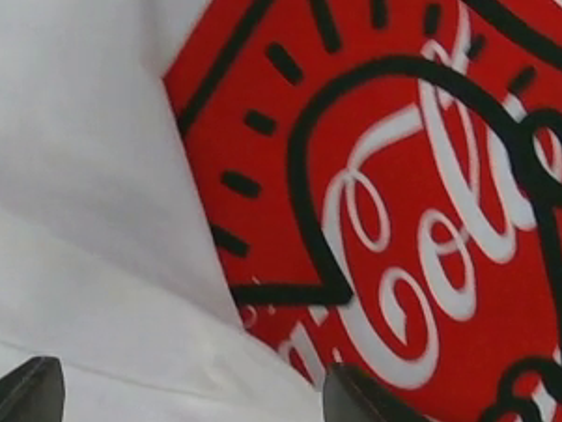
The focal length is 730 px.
Please tell me the depth of the point at column 129, row 142 as seen from the camera. Report lengths in centimeters. Tell me briefly.
=> That's 24.4 centimeters.
what is distance between the point at column 439, row 260 and the point at column 303, row 23
Report lengths in centimeters. Tell me briefly.
=> Close to 9.3 centimeters.
Q: distance between the point at column 129, row 142 and the point at column 112, row 183 in centimeters? Tell me briefly.
=> They're about 1.5 centimeters apart.
what is distance of the point at column 217, row 196 to the camera
Report lengths in centimeters. Tell me briefly.
=> That's 24.9 centimeters.
If you measured straight from the point at column 217, row 196 to the point at column 144, row 221 with a ruler, what would you get in centimeters? Tell me briefly.
=> 2.6 centimeters or so.
Camera distance of the point at column 303, row 23 in centimeters? Tell me briefly.
=> 24.7 centimeters.
